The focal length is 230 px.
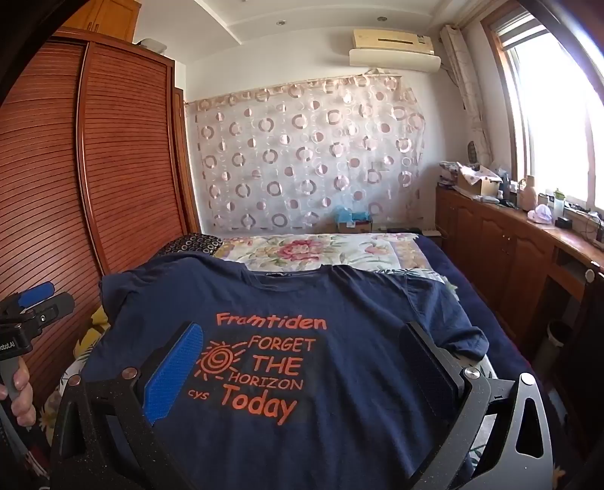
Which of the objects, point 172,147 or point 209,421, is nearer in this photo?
point 209,421

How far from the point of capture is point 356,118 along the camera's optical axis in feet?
5.794

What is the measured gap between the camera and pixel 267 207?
7.267ft

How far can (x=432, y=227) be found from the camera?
80.08 inches

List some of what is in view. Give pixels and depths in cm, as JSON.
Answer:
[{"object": "soft floral bedspread", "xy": [320, 253], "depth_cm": 126.9}, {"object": "bed", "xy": [454, 271], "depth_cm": 90.5}, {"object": "navy T-shirt", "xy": [302, 377], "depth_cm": 25.7}]

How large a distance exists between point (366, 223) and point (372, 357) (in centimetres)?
173.9

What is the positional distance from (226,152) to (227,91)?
66.3 centimetres

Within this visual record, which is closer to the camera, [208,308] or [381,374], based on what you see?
[381,374]

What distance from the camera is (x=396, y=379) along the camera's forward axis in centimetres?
22.8

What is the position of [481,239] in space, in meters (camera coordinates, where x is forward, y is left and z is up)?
(1.237, -1.230, 0.118)

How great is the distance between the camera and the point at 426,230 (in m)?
2.043

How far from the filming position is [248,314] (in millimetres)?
388

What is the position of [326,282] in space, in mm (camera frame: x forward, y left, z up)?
(456, -51, -51)

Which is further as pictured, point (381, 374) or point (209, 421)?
point (381, 374)

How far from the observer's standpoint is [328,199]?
210.2 cm

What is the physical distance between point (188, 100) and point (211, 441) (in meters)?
2.772

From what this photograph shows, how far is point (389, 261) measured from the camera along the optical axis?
1084 millimetres

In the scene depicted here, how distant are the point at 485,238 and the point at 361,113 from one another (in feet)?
4.774
